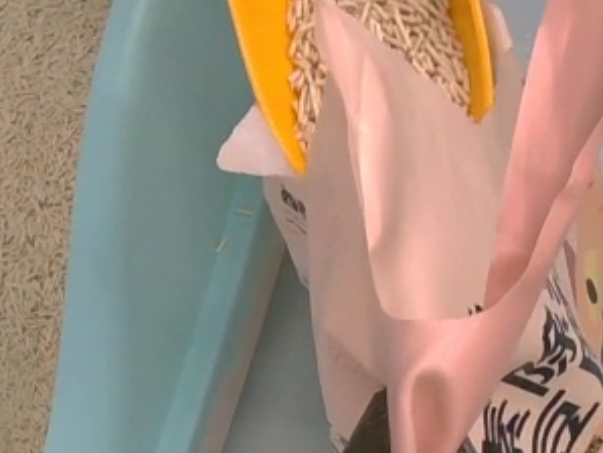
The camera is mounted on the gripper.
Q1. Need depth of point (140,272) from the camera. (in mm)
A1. 300 mm

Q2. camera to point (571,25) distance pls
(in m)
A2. 0.10 m

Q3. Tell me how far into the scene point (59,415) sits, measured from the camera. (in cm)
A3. 30 cm

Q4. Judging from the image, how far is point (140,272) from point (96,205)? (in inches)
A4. 1 in

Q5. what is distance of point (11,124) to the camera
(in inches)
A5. 19 in

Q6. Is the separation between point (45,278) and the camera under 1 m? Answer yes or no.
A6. yes

